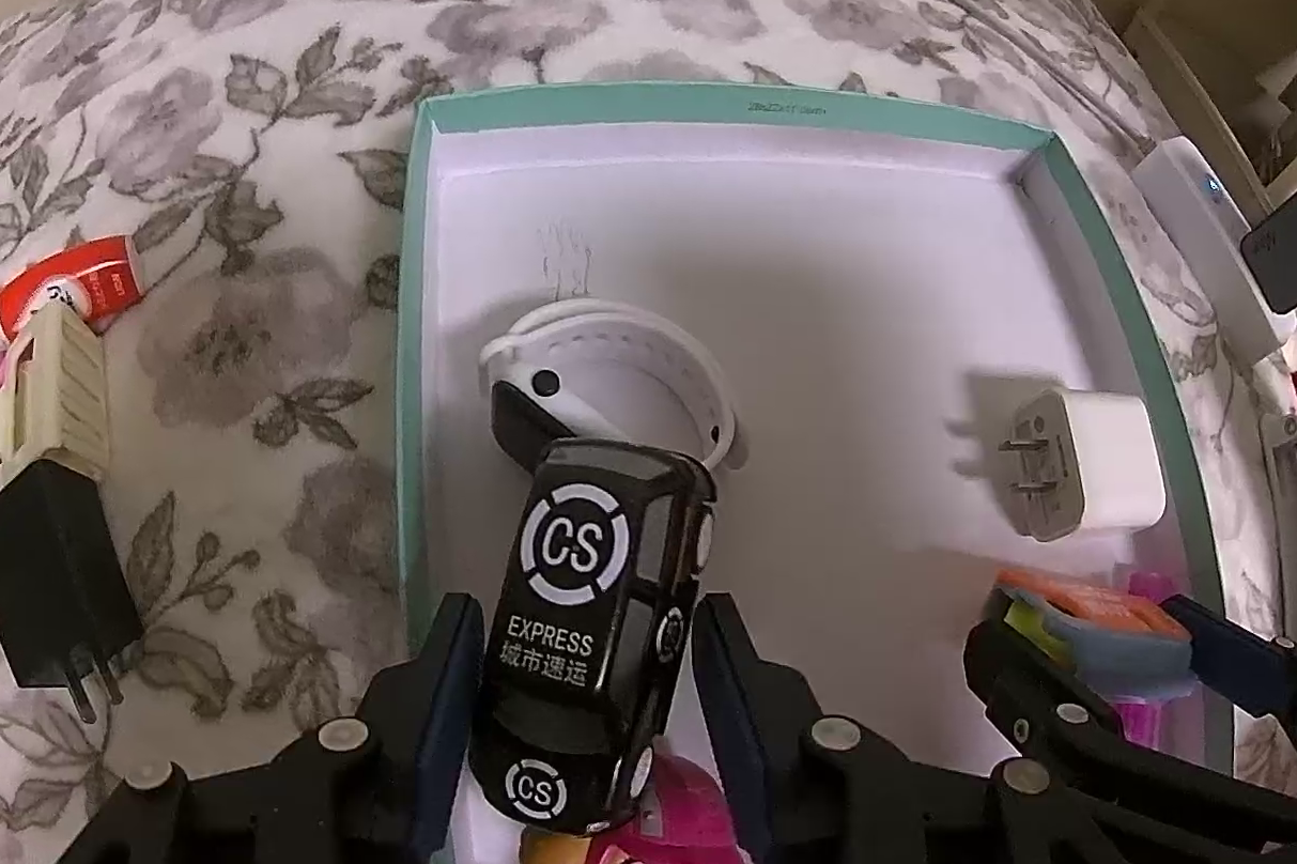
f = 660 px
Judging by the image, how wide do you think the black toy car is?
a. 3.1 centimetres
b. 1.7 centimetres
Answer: a
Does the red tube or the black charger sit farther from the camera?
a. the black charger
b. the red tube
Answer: b
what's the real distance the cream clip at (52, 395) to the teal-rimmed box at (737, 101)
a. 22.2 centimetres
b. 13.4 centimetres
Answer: a
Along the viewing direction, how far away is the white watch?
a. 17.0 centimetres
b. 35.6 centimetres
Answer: a
